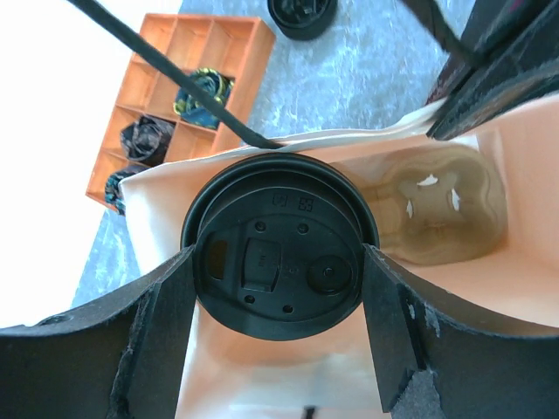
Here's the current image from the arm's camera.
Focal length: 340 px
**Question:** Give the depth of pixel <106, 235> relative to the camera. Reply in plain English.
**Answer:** From where the picture was taken, pixel <106, 235> is about 648 millimeters away.

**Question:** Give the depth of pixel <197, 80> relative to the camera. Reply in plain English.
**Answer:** From where the picture was taken, pixel <197, 80> is about 508 millimeters away.

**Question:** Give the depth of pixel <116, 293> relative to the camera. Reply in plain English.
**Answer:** From where the picture was taken, pixel <116, 293> is about 92 millimeters away.

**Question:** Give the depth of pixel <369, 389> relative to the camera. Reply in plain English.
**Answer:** From where the picture was taken, pixel <369, 389> is about 141 millimeters away.

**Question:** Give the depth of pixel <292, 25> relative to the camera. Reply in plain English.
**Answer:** From where the picture was taken, pixel <292, 25> is about 462 millimeters away.

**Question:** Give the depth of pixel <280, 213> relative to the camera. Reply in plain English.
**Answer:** From where the picture was taken, pixel <280, 213> is about 132 millimeters away.

